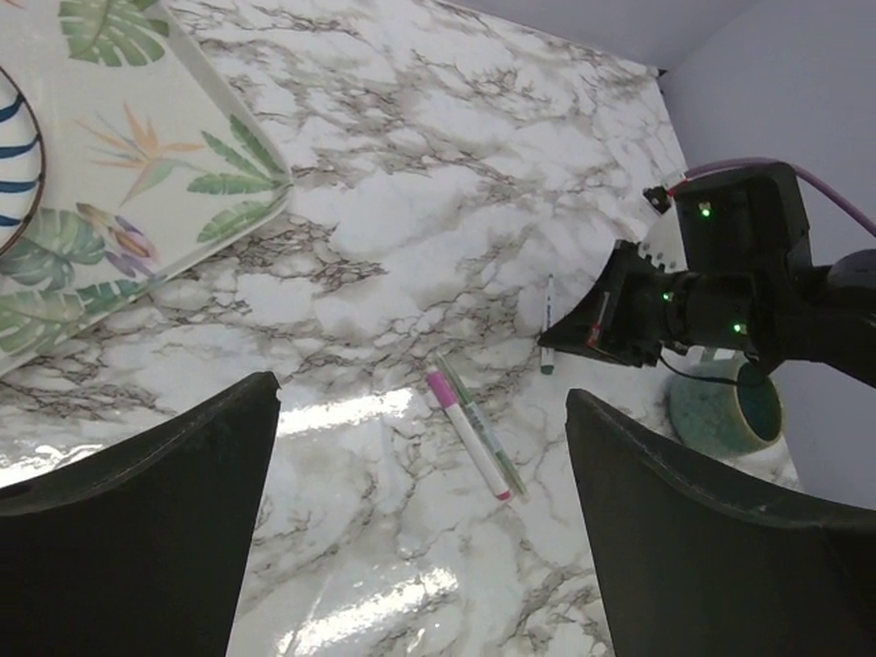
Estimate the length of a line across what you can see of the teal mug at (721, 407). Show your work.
True span: about 12.2 cm
Edge pixels: (668, 407), (782, 407)
Apparent span = 782 - 668 = 114 px
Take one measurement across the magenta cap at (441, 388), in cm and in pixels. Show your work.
True span: about 3.3 cm
Edge pixels: (431, 371), (451, 405)
Apparent span = sqrt((451 - 431)^2 + (405 - 371)^2) = 39 px
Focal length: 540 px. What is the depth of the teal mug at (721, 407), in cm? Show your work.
Depth = focal length * true span / apparent span = 540 * 12.2 / 114 = 57.8 cm
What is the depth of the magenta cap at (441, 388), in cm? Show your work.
Depth = focal length * true span / apparent span = 540 * 3.3 / 39 = 45.7 cm
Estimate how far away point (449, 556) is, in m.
0.418
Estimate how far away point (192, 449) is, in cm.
10.1
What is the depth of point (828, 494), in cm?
73.4
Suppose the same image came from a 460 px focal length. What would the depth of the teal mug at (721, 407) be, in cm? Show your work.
Depth = focal length * true span / apparent span = 460 * 12.2 / 114 = 49.2 cm
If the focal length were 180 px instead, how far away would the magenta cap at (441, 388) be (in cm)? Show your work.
Depth = focal length * true span / apparent span = 180 * 3.3 / 39 = 15.2 cm
